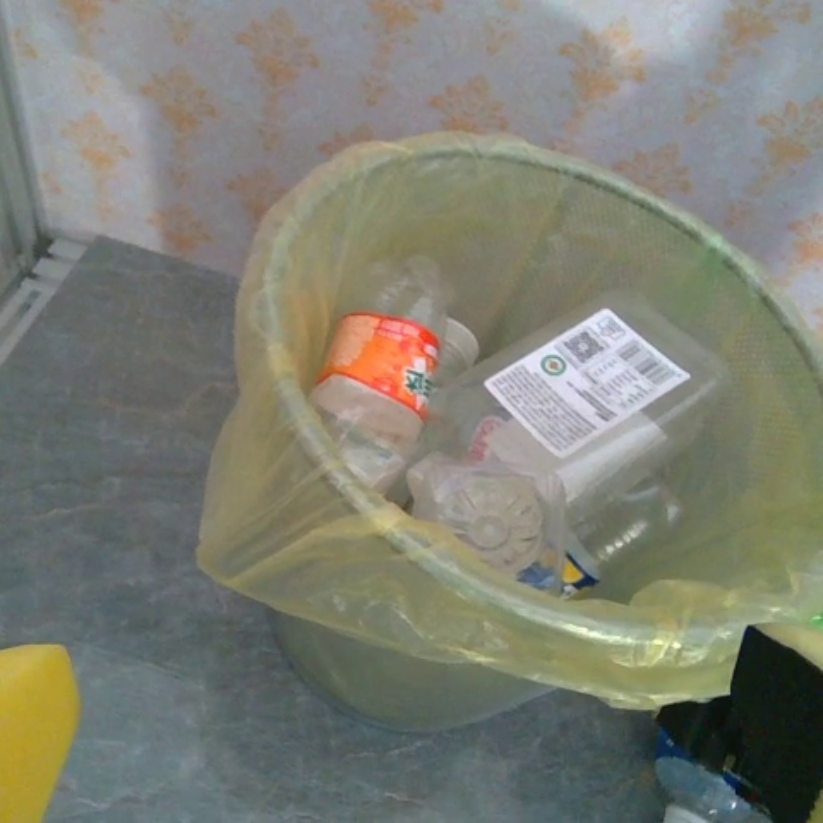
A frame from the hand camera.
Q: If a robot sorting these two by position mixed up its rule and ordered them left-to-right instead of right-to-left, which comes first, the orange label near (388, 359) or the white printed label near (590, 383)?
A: the orange label
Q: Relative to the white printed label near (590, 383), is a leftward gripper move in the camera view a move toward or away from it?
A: away from
